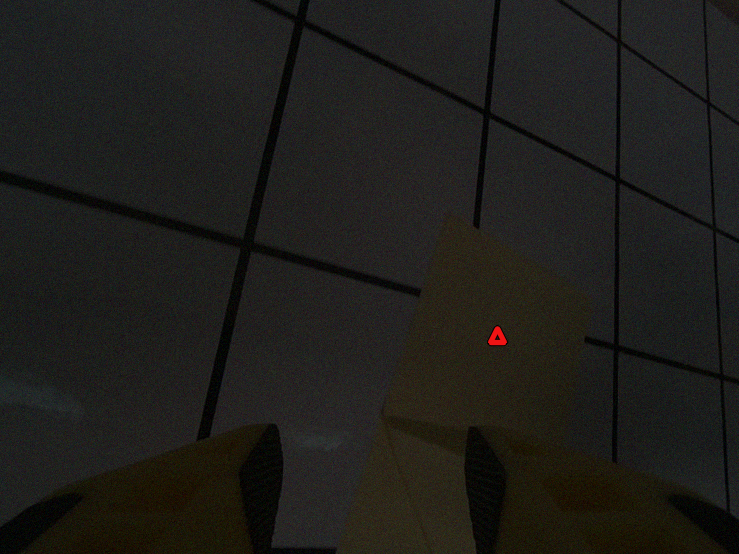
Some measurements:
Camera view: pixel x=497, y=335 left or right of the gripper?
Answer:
right
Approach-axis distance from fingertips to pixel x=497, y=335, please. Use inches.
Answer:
4.2
